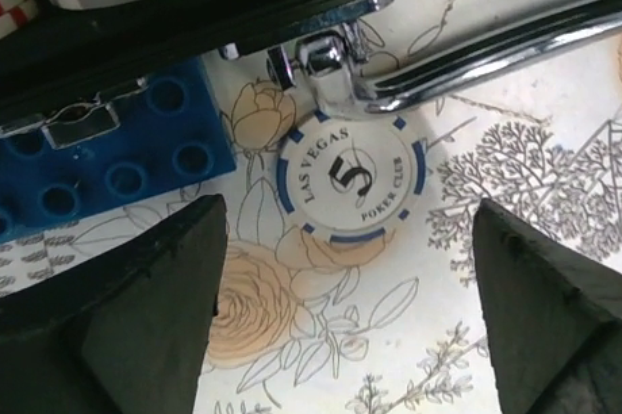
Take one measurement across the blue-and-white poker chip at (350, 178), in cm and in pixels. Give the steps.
True span ≈ 4.0 cm
Opposite edges: (278, 175), (425, 182)
Span in pixels = sqrt((425 - 278)^2 + (182 - 175)^2) = 147 px
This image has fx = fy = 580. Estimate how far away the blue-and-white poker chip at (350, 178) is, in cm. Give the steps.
Depth = focal length * true span / span in pixels = 580 * 4.0 / 147 = 15.8 cm
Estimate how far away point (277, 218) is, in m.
0.16
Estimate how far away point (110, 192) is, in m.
0.14
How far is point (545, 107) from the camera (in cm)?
16.0
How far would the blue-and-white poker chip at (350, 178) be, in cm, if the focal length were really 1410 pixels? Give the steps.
Depth = focal length * true span / span in pixels = 1410 * 4.0 / 147 = 38.4 cm
